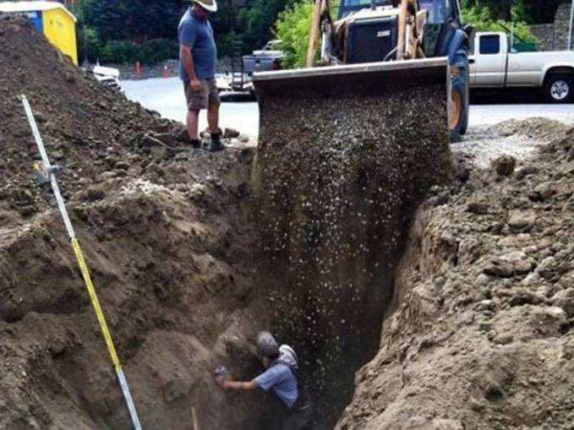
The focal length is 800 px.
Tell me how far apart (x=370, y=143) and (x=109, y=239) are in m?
2.79

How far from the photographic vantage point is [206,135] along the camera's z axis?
973 cm

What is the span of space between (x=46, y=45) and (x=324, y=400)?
531cm

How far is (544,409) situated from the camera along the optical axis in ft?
12.2

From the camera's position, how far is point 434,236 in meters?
6.58

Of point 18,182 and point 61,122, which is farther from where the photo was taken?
point 61,122

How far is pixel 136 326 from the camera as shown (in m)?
6.64

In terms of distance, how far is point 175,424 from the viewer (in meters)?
6.76

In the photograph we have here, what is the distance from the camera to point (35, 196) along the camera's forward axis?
685cm

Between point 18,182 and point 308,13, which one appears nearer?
point 18,182

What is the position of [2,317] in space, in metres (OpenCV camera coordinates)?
(-2.01, 0.72, 5.65)

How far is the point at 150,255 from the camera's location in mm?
7036

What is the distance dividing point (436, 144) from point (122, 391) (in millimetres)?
3924

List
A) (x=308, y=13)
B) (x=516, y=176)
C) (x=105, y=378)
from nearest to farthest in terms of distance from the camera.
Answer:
(x=105, y=378) < (x=516, y=176) < (x=308, y=13)

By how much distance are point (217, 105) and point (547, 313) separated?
5.37m

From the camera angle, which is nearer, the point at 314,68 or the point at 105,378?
the point at 105,378

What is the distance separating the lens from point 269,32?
38.9 meters

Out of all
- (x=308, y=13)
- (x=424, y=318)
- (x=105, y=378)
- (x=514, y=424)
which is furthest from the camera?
(x=308, y=13)

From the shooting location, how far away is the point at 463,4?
26.5 m

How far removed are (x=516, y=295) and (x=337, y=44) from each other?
569cm

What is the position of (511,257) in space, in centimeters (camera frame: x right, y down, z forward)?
(147, 28, 522)

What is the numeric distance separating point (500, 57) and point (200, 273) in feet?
43.4

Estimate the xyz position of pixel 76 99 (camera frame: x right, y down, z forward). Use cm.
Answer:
(-244, -134, 925)
